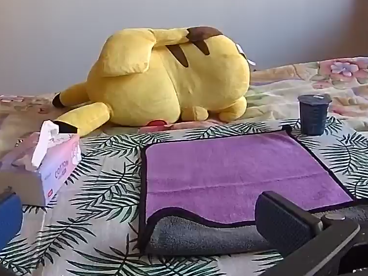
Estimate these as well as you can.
measured depth of the yellow plush toy at (168, 77) (cm) = 80.9
true width of the yellow plush toy at (168, 77) (cm) = 21.1
closer one (the tissue box at (46, 166), the grey underside at (201, 233)) = grey underside
front-most of the dark cup at (313, 114), the purple towel at (235, 172) = purple towel
